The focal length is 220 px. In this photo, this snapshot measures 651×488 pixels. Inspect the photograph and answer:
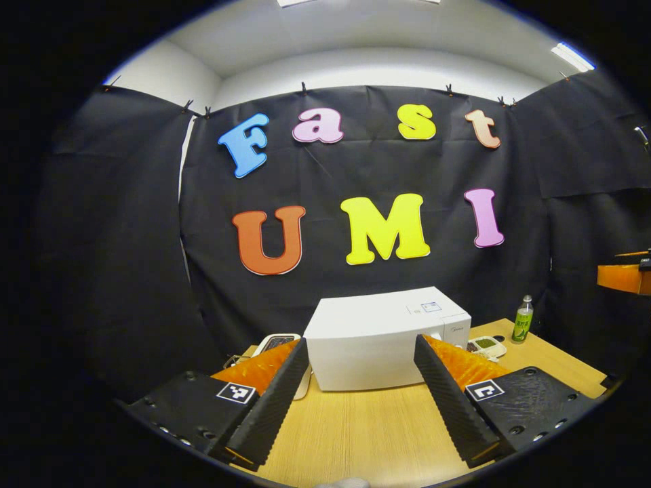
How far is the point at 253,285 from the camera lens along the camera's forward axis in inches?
34.25

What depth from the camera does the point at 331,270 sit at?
0.87 meters

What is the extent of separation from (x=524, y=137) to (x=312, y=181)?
1.25m

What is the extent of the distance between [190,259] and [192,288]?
148 millimetres

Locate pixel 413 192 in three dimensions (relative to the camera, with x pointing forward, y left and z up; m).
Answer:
(0.855, -0.375, 0.260)

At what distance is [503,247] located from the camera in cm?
76.2

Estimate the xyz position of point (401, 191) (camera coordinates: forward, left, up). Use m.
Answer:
(0.863, -0.317, 0.260)

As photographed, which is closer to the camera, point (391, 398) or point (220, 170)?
point (391, 398)

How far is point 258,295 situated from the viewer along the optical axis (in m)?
0.87

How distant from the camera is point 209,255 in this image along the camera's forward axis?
0.87 m

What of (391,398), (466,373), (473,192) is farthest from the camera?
(473,192)

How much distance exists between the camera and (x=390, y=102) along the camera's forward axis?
0.84 meters

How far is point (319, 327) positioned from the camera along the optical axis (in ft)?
1.67

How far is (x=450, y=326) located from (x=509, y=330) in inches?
18.60

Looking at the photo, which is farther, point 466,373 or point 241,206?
point 241,206

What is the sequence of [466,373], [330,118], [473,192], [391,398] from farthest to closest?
[330,118]
[473,192]
[391,398]
[466,373]

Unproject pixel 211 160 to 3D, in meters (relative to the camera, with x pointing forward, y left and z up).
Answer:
(0.900, 0.584, 0.463)

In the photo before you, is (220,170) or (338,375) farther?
(220,170)

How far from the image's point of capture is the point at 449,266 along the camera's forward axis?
80.7cm

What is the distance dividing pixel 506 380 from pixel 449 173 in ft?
3.27

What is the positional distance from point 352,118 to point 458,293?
1051 mm

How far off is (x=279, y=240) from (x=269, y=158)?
1.386 feet

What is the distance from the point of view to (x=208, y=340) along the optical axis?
826 millimetres
